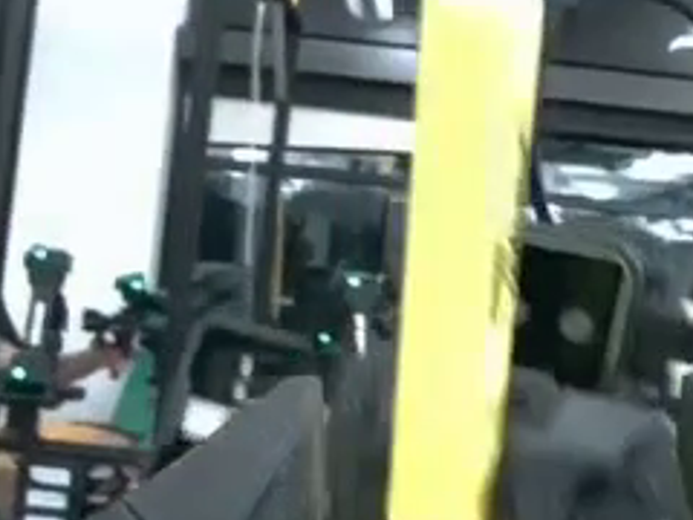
<question>Tell me how far into the scene the spot at pixel (82,39) sits, measured from the camera. Round it. Answer in a sentence.</question>
<answer>Relative to the camera, the spot at pixel (82,39) sits at a depth of 3.5 m.</answer>
<question>Find the real distance, not the image one, between the marker at pixel (466,186) and the spot at pixel (148,4). Round it. Answer in a sentence.</question>
<answer>The real-world distance between the marker at pixel (466,186) and the spot at pixel (148,4) is approximately 3.6 m.</answer>
<question>Do you think the spot at pixel (114,143) or the marker at pixel (466,186) is closer to the camera? Answer in a sentence.</question>
<answer>Looking at the spot at pixel (114,143) and the marker at pixel (466,186), what sits nearer the lens is the marker at pixel (466,186).</answer>
